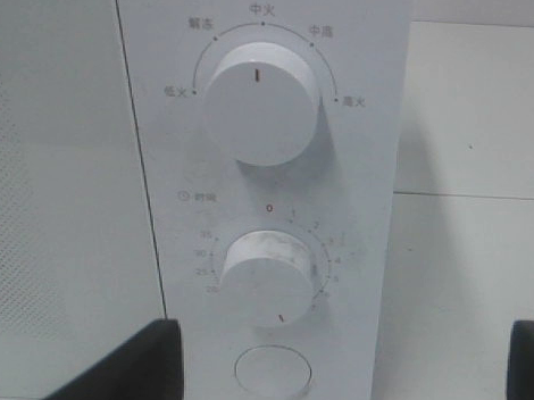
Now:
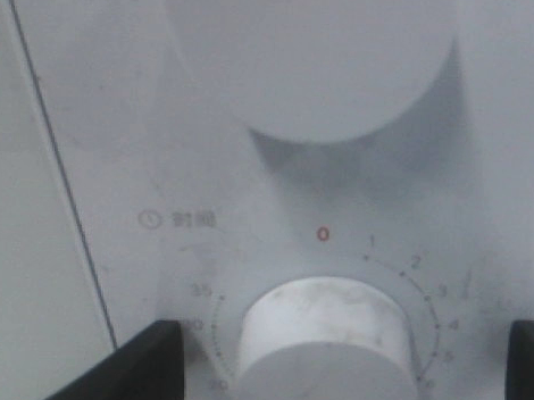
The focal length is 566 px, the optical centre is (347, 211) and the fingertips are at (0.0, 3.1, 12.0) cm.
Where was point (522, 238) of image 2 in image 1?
[368, 215]
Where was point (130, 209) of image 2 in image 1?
[174, 190]
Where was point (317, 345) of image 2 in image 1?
[262, 260]
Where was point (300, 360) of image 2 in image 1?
[253, 268]
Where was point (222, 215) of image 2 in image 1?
[219, 196]
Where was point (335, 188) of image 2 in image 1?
[275, 185]
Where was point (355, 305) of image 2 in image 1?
[283, 243]
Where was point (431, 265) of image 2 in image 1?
[324, 227]
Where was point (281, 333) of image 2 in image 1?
[244, 254]
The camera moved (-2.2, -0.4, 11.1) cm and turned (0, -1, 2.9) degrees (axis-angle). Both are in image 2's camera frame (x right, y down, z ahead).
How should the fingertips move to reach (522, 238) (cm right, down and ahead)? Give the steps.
In image 1: (368, 215)
Lens distortion: small
With the camera's turn undone = (368, 215) rotated by (0, 1, -2.9) degrees = (378, 214)
Parallax in x = 378 − 522 = -144 px
Pixels from centre = 378 − 347 = 31 px
Depth = (focal length × move right − pixels from centre × move ahead) / parallax = (566 × (-2.2) − 31 × 11.1) / (-144) = (-1245.2 − 344.1) / (-144) = -1589.3 / (-144) = 11.0 cm
Right of the camera = (x − centre x) × depth / focal length = (522 − 347) × 11.0 / 566 = 3.4 cm
Down from the camera = (y − centre y) × depth / focal length = (238 − 211) × 11.0 / 566 = 0.5 cm
Offset = (right, down, depth) − fingertips = (3.4, 0.5, 11.0) − (0.0, 3.1, 12.0) = (3.4, -2.6, -1.0) cm
If I closed now, would that point be between the fingertips? no
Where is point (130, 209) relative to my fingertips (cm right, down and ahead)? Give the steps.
In image 1: (174, 190)
Lens distortion: small
With the camera's turn undone = (174, 190) rotated by (0, 1, -2.9) degrees = (184, 199)
Parallax in x = 184 − 130 = 54 px
Pixels from centre = 184 − 347 = -163 px
Depth = (focal length × move right − pixels from centre × move ahead) / parallax = (566 × (-2.2) − (-163) × 11.1) / 54 = (-1245.2 − (-1809.3)) / 54 = 564.1 / 54 = 10.4 cm
Right of the camera = (x − centre x) × depth / focal length = (130 − 347) × 10.4 / 566 = -4.0 cm
Down from the camera = (y − centre y) × depth / focal length = (209 − 211) × 10.4 / 566 = 0.0 cm
Offset = (right, down, depth) − fingertips = (-4.0, 0.0, 10.4) − (0.0, 3.1, 12.0) = (-4.0, -3.1, -1.6) cm
If I closed now, would that point be between the fingertips? no
